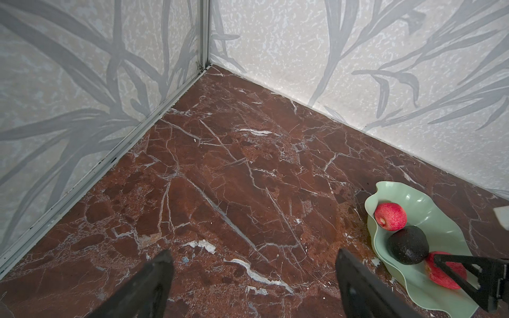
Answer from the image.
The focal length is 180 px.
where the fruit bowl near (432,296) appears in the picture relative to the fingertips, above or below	below
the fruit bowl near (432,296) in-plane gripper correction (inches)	12.8 right / 10.5 down
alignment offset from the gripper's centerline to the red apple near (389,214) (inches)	11.4 right / 7.0 down
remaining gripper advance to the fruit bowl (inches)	4.7
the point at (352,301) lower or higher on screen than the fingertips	lower
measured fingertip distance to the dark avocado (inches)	15.6
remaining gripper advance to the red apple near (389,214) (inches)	8.6
